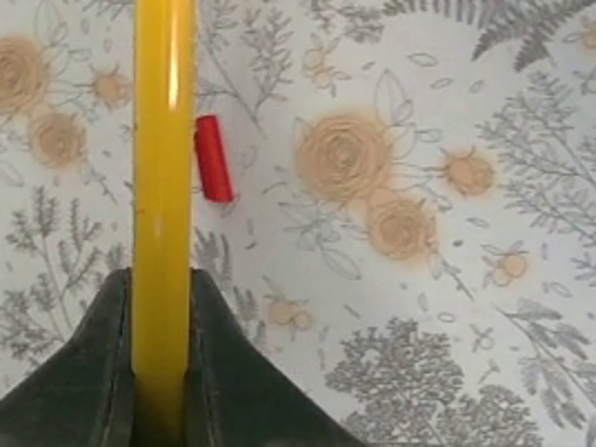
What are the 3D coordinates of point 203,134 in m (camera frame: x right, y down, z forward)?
(-0.045, -0.042, 0.409)

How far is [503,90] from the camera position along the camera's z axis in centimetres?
40.1

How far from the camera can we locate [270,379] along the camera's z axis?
0.098 metres

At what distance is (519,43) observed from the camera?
400 millimetres

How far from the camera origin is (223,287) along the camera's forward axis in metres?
0.419

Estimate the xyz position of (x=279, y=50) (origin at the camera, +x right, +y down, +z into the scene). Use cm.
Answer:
(-1.0, -8.2, 41.1)

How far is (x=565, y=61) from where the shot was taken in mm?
398

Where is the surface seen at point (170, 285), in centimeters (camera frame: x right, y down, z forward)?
(-1.4, 0.7, 9.6)

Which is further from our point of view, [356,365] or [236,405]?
[356,365]

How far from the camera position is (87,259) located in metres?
0.425

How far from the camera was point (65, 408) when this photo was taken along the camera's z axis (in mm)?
85

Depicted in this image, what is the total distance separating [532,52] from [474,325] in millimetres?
124

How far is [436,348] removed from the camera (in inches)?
16.16

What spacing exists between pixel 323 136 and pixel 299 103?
0.019 m

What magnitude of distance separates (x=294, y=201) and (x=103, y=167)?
0.313ft

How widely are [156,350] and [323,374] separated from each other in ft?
1.060

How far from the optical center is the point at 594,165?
399mm

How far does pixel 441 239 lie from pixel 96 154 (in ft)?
0.552

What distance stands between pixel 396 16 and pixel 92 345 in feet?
1.071
